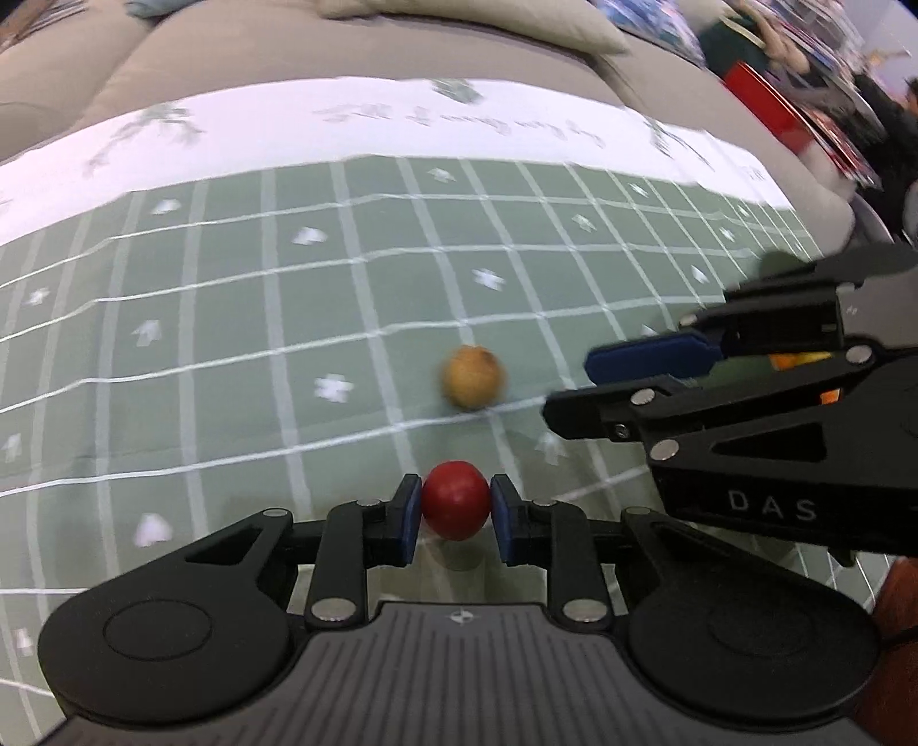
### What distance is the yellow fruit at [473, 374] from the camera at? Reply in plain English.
Somewhere near 0.183 m.

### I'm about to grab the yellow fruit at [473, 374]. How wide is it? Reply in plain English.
About 0.027 m across.

